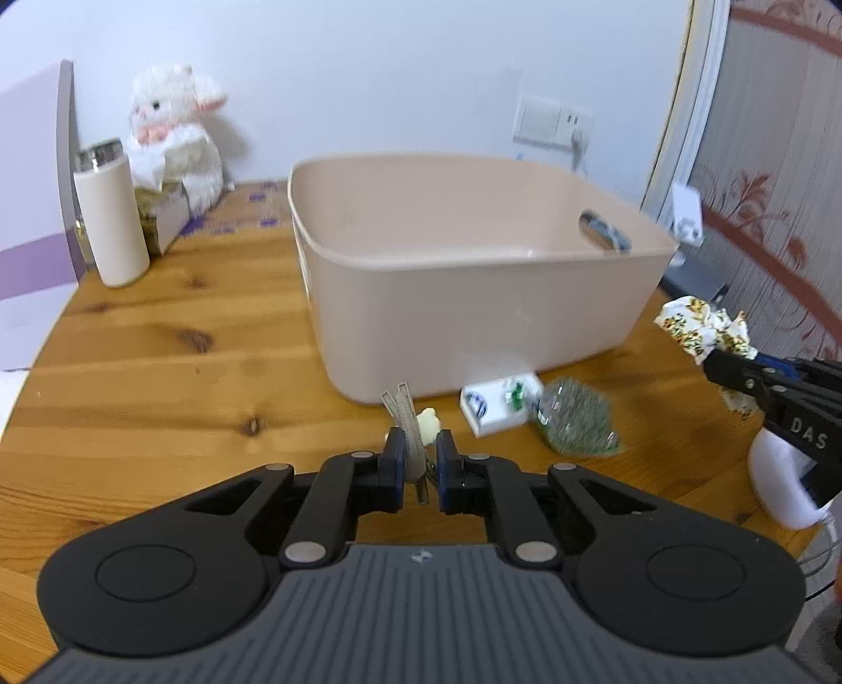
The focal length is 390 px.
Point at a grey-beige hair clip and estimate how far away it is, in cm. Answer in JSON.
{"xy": [408, 421], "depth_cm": 14.0}
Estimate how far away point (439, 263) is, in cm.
18.2
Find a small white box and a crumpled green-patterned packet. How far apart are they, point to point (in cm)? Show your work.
Small white box: pixel (500, 402), depth ≈ 26.1 cm
Crumpled green-patterned packet: pixel (576, 415), depth ≈ 24.0 cm
Offset across the image ≈ 4.8 cm
Depth offset = 26.1 - 24.0 = 2.1 cm
Total distance = √(offset across the image² + depth offset²) = √(4.8² + 2.1²) = 5.2 cm
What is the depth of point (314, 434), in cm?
24.1
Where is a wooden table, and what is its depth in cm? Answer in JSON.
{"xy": [158, 368], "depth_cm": 26.0}
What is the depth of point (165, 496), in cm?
18.7
